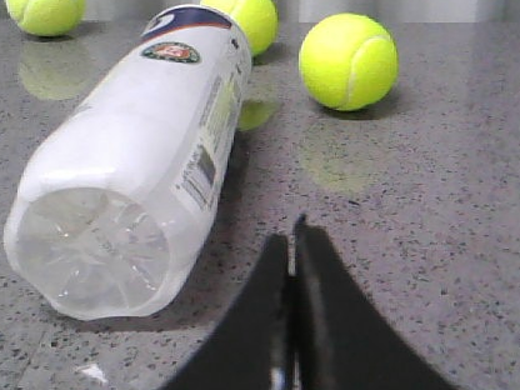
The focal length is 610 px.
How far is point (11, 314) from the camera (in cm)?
24.2
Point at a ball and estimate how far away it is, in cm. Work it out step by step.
Location: (348, 60)
Opposite edges: (299, 62), (398, 62)
Size in the image = 398 - 299 = 99 px
Actual size ~ 6.6 cm
Depth = focal length * actual size / size in the image = 610 * 6.6 / 99 = 40.7 cm
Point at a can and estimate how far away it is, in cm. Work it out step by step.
Location: (145, 160)
Opposite edges: (54, 131), (221, 187)
Size in the image = sqrt((221 - 54)**2 + (187 - 131)**2) = 176 px
Actual size ~ 6.8 cm
Depth = focal length * actual size / size in the image = 610 * 6.8 / 176 = 23.6 cm
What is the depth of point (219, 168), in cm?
26.3
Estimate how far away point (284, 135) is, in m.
0.392
